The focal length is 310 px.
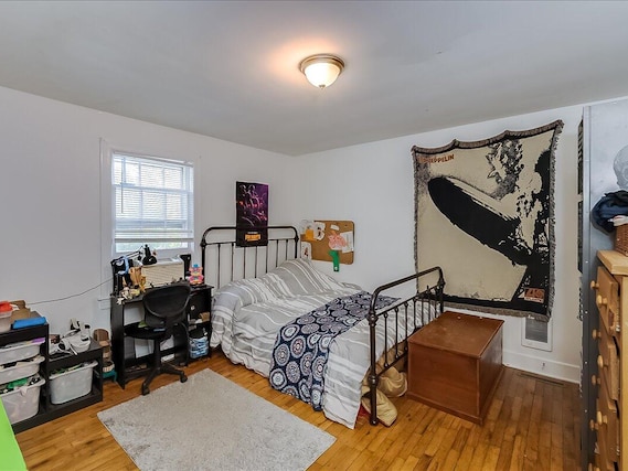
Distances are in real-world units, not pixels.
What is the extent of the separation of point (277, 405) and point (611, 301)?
2148 millimetres

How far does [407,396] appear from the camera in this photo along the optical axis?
2.54m

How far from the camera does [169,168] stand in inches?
130

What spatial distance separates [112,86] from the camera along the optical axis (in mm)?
2234

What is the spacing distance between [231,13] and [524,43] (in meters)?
1.56

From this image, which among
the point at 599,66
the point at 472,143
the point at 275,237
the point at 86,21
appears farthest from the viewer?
the point at 275,237

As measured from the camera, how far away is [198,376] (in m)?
2.84

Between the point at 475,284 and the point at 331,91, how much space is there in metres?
2.29

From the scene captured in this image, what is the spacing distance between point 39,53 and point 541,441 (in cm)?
390

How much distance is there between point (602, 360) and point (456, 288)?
1.90m

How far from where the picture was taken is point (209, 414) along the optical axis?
2.28 metres

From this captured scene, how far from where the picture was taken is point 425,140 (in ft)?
11.3

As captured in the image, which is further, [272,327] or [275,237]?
[275,237]

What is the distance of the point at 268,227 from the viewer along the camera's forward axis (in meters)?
4.27

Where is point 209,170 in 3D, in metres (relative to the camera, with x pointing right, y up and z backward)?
(-1.22, 0.75, -3.62)

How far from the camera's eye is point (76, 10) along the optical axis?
4.65 feet

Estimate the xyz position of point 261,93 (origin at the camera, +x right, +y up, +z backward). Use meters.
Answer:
(-0.40, 1.07, -2.35)

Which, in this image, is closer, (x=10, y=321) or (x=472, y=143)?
(x=10, y=321)

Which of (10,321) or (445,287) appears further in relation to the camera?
(445,287)

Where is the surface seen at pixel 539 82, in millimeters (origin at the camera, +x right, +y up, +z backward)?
(1573, 1072, -2218)

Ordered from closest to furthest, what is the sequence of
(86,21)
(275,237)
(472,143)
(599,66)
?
1. (86,21)
2. (599,66)
3. (472,143)
4. (275,237)

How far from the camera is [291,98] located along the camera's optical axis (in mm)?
2457

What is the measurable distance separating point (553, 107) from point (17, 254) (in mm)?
4529
